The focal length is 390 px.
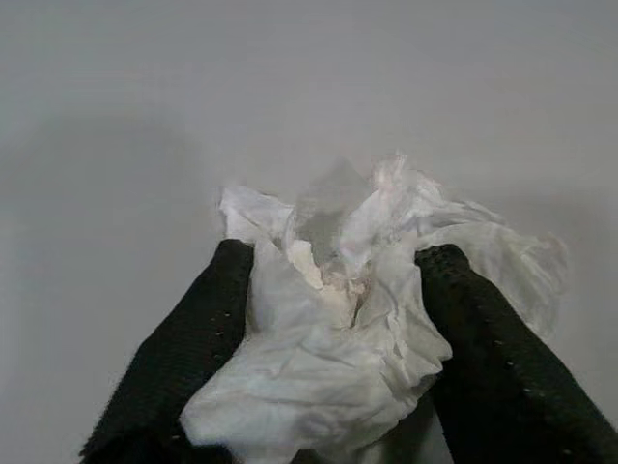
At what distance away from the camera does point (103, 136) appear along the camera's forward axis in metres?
0.12

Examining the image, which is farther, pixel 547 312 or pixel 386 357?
pixel 547 312

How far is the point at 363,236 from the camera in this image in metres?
0.09

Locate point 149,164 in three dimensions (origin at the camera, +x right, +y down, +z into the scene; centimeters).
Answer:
(-4.7, -1.9, 11.6)

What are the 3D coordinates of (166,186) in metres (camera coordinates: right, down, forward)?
(-0.041, -0.012, 0.114)

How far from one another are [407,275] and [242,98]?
0.254 ft

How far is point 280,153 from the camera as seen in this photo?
11.7cm

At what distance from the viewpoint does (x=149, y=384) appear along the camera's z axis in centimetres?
5.7

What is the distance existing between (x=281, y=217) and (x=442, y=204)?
0.04 meters

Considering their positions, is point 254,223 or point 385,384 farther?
point 254,223

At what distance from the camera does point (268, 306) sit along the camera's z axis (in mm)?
73

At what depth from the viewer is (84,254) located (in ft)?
0.35

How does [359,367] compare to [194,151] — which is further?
[194,151]

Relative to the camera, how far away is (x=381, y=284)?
3.20 inches

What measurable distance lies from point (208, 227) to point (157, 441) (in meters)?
0.07

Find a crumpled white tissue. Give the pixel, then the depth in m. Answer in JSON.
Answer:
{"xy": [348, 318], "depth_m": 0.085}

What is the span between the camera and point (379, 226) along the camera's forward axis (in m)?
0.09

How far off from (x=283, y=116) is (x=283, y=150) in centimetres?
1.1
